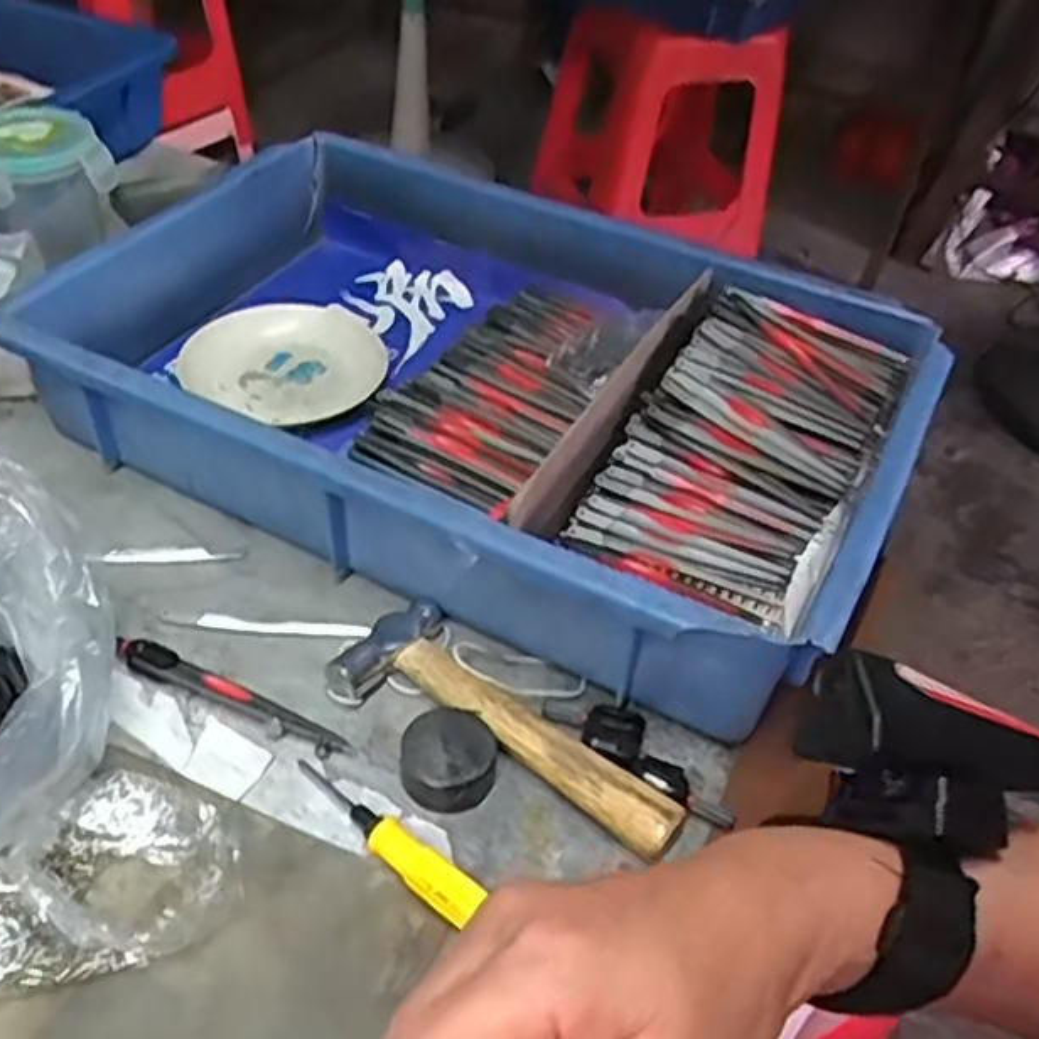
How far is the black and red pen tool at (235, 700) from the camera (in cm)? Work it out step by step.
Edges: (116, 644), (341, 753)
Real span across the line of sight ≈ 10.8 cm
Apparent span = √((341 - 116)² + (753 - 644)²) = 250 px
Focal length ≈ 1020 px
Depth = focal length × real span / apparent span = 1020 × 10.8 / 250 = 44.1 cm
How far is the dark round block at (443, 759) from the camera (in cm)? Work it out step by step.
Edges: (449, 707), (449, 813)
Real span across the line of sight ≈ 4.3 cm
Apparent span = 813 - 707 = 106 px
Depth = focal length × real span / apparent span = 1020 × 4.3 / 106 = 41.4 cm
